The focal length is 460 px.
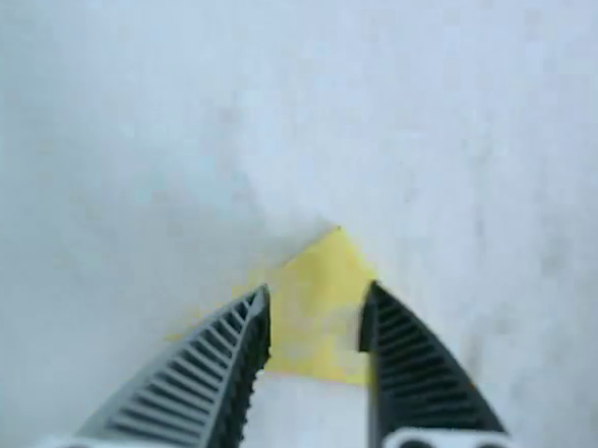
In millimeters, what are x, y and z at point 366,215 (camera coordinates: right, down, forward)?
(22, -3, 151)

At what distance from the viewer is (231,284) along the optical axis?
153 millimetres

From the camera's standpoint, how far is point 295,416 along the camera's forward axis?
0.501ft

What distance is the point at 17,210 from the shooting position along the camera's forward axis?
0.155 meters

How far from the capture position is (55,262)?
0.155 meters

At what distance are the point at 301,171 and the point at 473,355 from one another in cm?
8.2

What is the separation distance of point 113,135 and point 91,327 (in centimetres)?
6.5

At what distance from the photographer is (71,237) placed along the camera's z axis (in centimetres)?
15.5

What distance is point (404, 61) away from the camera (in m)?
0.149

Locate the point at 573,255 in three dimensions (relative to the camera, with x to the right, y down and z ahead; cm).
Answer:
(8.8, 1.0, 14.8)

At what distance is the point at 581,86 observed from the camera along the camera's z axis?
147 millimetres

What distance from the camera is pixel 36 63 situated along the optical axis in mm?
154

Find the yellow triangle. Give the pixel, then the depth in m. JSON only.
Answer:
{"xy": [317, 282], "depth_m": 0.146}

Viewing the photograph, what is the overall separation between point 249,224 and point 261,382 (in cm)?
5.3

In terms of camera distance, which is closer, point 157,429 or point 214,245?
point 157,429

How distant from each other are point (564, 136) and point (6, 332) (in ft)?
0.642

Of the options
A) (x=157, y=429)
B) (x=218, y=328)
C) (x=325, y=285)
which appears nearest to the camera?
(x=157, y=429)

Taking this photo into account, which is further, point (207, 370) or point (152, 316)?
point (152, 316)
